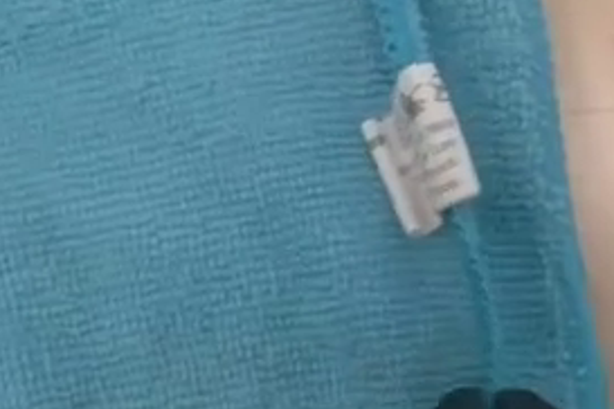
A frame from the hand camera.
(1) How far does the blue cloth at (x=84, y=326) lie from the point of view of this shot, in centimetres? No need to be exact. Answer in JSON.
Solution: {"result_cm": 12}
